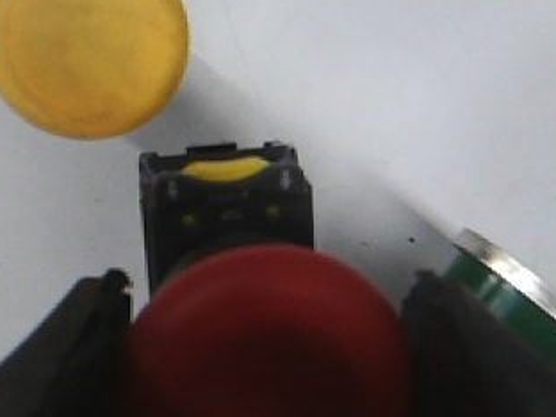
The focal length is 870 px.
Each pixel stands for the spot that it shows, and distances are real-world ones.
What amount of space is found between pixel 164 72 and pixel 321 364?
77mm

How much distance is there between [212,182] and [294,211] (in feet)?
0.048

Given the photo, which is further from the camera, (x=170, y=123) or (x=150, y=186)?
(x=170, y=123)

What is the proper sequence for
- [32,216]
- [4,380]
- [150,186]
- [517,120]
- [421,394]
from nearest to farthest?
[4,380]
[421,394]
[150,186]
[32,216]
[517,120]

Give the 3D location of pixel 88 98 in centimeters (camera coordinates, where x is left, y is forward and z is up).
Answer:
(3.6, 16.4, 2.1)

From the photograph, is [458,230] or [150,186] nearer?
[150,186]

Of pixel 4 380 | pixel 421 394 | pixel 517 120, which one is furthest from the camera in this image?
pixel 517 120

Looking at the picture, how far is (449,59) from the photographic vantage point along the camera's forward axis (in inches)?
10.11

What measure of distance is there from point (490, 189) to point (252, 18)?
90 millimetres

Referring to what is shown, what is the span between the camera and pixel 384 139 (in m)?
0.258

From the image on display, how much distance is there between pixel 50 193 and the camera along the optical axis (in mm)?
241

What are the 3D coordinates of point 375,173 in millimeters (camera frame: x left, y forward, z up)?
(-29, 259, 10)

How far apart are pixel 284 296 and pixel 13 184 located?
14.9cm

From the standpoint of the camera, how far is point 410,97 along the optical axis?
0.257 m

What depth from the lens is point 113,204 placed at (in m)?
0.245

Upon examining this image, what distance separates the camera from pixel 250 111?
0.248m

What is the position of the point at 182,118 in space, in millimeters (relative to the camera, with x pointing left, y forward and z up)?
(27, 245, 25)

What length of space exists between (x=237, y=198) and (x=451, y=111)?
0.131 meters

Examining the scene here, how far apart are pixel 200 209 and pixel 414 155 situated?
12.7 centimetres

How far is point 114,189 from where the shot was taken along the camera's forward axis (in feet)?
0.803

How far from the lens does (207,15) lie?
0.241 metres

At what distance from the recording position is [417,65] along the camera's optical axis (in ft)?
0.837

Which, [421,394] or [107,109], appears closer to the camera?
[421,394]
